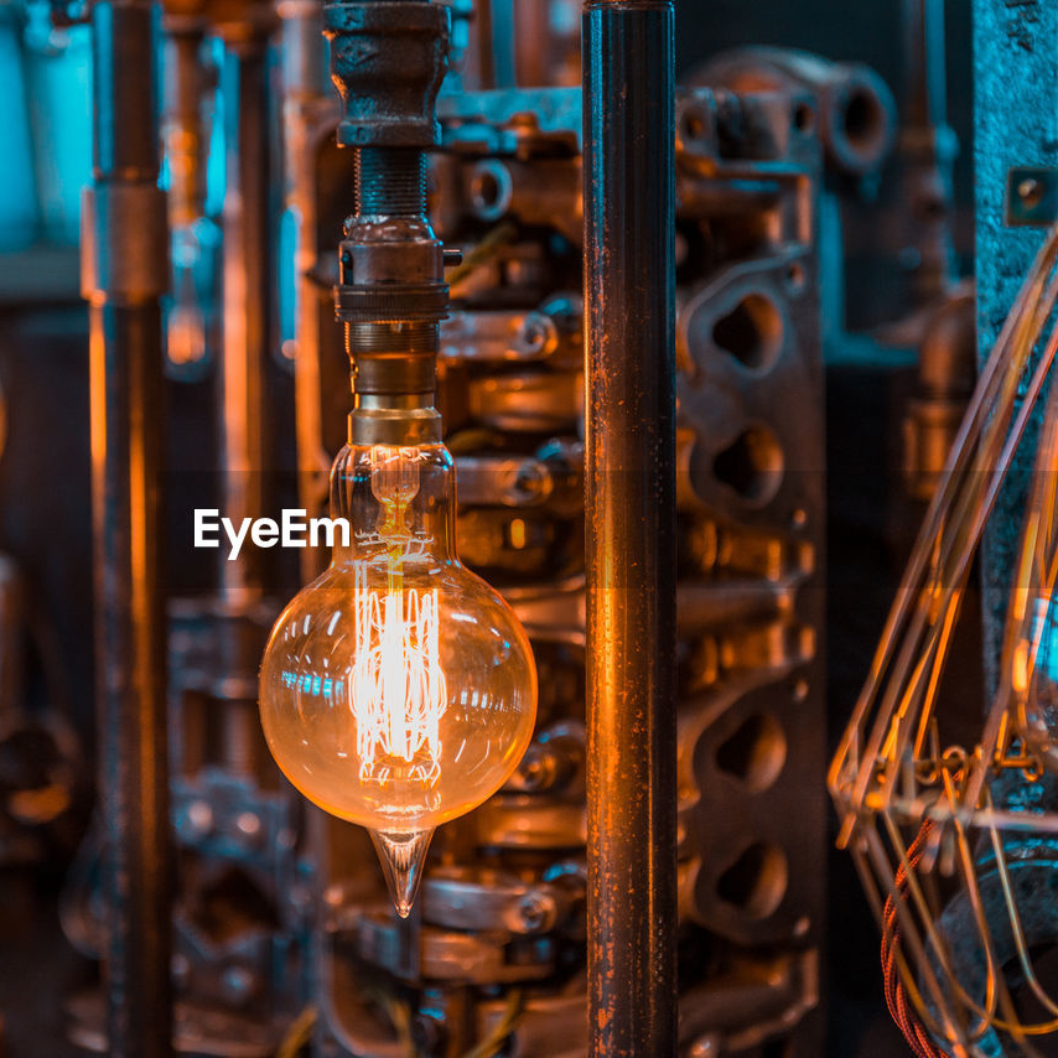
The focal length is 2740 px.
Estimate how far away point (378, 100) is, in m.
0.928
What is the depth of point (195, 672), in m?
1.479
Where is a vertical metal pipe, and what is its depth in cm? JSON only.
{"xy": [247, 301], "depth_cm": 158.0}
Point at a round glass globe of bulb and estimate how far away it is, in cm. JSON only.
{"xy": [399, 668], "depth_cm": 92.9}
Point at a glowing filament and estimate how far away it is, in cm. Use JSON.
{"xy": [395, 684], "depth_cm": 92.6}
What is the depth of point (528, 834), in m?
1.121
